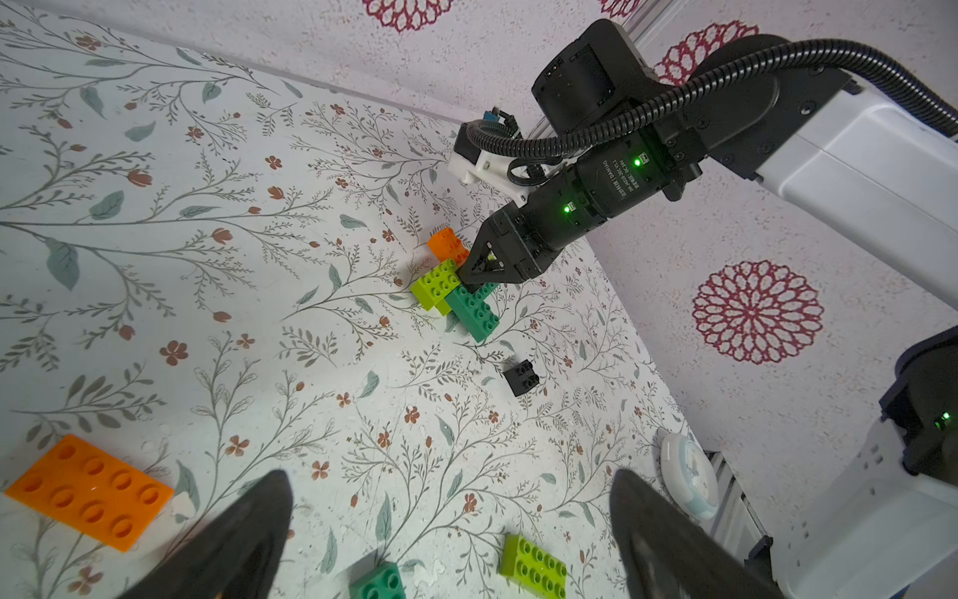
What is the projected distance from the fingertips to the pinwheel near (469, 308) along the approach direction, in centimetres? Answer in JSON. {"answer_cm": 27.6}
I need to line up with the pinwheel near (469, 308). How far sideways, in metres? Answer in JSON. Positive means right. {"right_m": 0.016}
